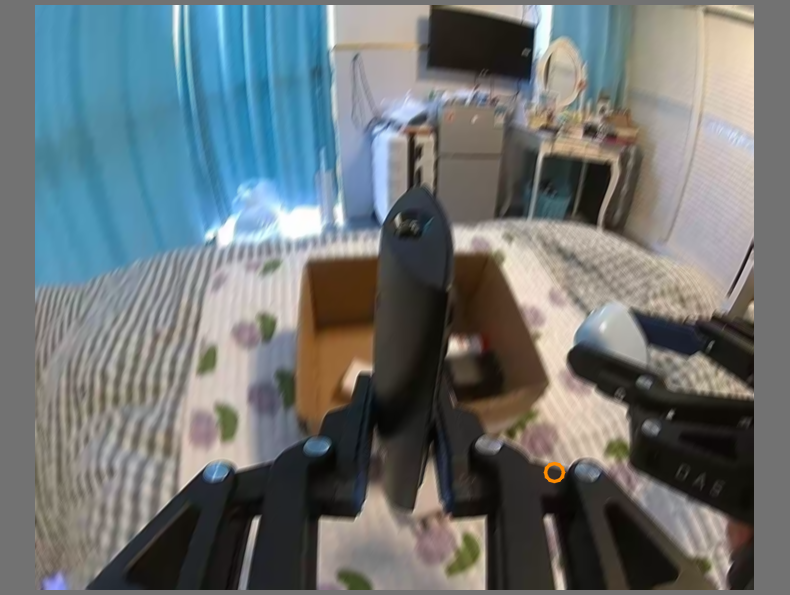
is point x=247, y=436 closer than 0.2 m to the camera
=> no
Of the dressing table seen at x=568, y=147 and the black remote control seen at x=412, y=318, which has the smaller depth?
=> the black remote control
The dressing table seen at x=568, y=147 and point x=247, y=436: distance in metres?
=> 2.08 m
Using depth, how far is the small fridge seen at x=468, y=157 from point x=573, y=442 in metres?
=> 1.71 m
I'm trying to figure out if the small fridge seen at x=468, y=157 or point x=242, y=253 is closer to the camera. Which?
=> point x=242, y=253
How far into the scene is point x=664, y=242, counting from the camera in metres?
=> 1.80 m
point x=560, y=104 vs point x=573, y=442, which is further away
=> point x=560, y=104
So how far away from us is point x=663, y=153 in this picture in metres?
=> 1.61 m
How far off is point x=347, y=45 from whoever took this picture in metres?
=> 1.52 m
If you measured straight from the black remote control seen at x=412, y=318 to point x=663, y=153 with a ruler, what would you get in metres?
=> 2.68 m
